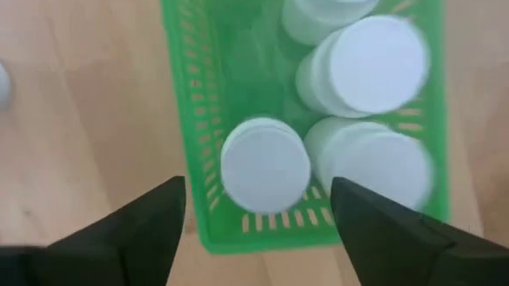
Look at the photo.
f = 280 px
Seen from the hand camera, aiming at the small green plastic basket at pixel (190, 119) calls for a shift up.
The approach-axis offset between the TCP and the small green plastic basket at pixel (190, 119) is 0.025 metres.
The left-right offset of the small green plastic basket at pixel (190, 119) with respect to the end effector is 0.030 metres to the left.
